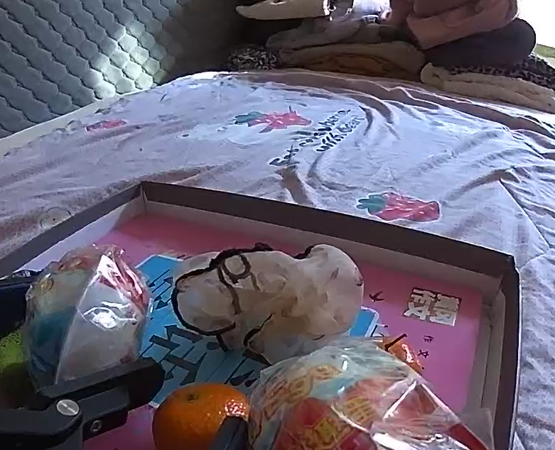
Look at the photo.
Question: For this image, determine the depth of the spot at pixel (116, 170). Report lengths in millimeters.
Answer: 476

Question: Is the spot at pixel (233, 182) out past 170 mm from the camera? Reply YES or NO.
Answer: YES

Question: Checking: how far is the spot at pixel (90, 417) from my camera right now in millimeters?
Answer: 116

